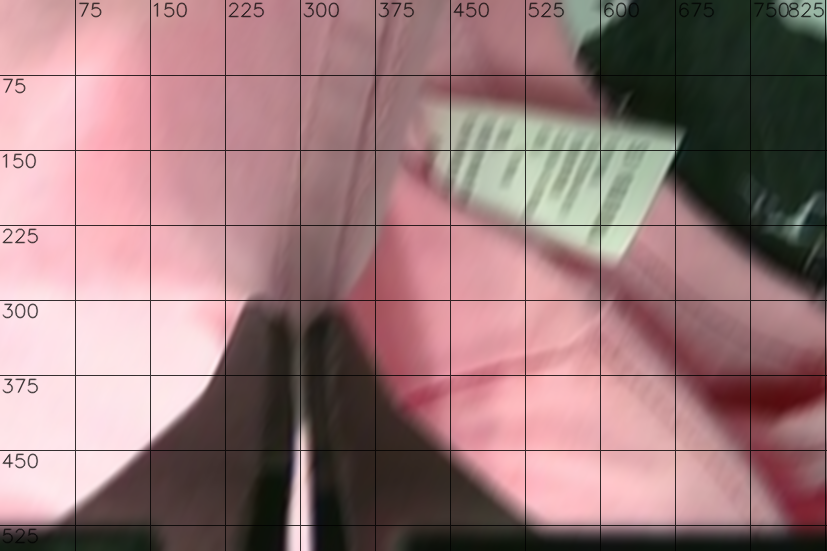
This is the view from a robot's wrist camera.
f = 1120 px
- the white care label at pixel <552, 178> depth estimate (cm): 17.9
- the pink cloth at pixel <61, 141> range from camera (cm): 16.8
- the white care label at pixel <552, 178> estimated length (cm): 3.7
